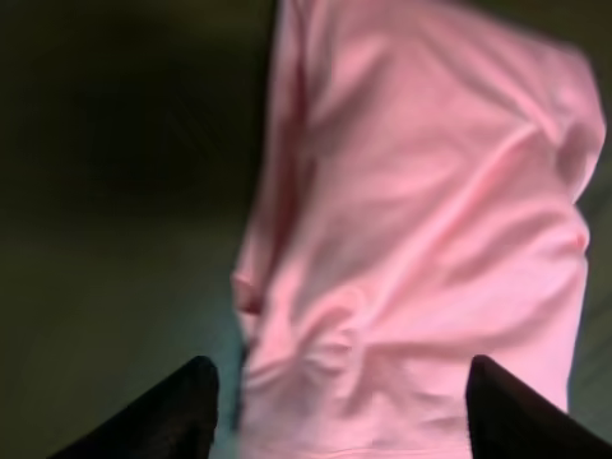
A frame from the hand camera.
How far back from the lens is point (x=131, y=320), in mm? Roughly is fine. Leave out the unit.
200
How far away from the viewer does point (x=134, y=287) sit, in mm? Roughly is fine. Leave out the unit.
200
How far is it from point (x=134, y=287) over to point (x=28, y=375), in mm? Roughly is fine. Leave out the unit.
60
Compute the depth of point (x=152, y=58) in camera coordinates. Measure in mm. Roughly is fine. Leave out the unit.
200
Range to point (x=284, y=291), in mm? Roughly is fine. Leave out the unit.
184
